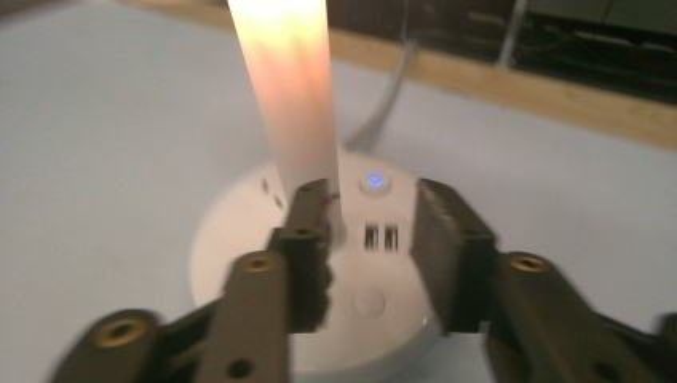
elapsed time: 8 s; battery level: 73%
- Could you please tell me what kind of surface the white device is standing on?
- A pale, flat tabletop-like surface.
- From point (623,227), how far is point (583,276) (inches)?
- 1.8 in.
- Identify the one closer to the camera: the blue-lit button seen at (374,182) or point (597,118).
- The blue-lit button seen at (374,182).
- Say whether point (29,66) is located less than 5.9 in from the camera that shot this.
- No.
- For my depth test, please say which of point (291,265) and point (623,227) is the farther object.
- Point (623,227).
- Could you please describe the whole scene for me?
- A round white base with a glowing, upright column stands on a pale surface, with a small blue light and some dark slots on the base. Dark gripper fingers reach in from the bottom of the view. A cable runs behind the base towards a light wooden edge, and the picture is rather blurry.
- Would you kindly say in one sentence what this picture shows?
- It shows a dark gripper in front of a round white device with a glowing upright column.
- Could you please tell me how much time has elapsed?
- The elapsed time is 8 seconds.
